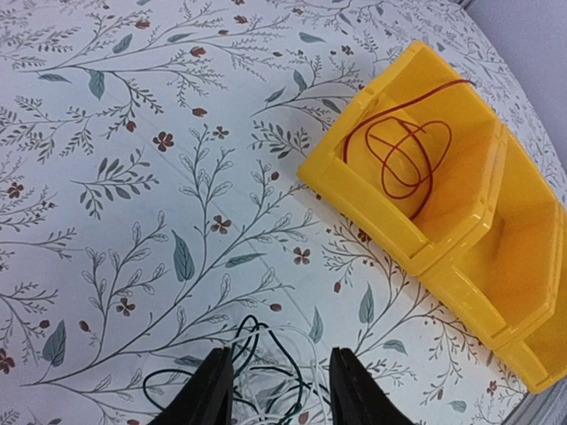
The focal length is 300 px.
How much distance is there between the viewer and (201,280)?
0.632 feet

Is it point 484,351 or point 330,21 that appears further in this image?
point 330,21

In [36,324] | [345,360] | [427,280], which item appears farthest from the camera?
[427,280]

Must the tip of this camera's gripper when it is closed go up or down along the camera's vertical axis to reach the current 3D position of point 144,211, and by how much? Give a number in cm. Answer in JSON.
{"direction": "up", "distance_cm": 5.0}

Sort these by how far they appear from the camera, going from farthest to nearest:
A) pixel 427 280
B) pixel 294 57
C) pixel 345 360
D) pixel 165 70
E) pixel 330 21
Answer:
1. pixel 330 21
2. pixel 294 57
3. pixel 165 70
4. pixel 427 280
5. pixel 345 360

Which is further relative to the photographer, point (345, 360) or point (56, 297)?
point (56, 297)

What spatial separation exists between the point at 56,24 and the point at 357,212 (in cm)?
35.9

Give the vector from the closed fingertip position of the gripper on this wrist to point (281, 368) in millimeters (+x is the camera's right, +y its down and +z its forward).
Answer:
(0, 58, 94)

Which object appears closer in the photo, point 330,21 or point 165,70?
point 165,70

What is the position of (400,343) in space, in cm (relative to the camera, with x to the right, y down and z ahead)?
(9.8, 11.0, 21.7)

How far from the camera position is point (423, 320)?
23.0cm

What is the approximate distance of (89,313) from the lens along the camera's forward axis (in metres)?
0.16

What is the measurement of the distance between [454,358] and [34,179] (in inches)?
15.27

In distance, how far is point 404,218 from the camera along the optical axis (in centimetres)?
20.0

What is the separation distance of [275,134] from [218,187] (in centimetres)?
6.8

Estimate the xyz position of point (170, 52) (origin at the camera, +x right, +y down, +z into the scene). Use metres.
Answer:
(-0.104, -0.147, 0.246)

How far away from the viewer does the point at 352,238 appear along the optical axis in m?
0.23

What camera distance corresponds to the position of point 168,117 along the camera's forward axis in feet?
0.73

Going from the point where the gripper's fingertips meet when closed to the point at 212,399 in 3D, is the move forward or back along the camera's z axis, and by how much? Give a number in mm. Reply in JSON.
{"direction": "back", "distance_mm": 29}

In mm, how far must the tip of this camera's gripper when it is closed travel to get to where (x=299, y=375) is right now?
115

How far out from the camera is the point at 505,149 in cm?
22.0

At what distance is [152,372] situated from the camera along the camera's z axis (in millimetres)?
163

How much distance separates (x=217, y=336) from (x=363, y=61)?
1.051 ft

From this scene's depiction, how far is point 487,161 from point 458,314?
0.420 feet

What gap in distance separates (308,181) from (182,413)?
6.77 inches

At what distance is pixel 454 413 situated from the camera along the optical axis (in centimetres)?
20.7

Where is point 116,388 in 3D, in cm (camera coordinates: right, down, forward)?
(-10.6, 11.6, 15.2)
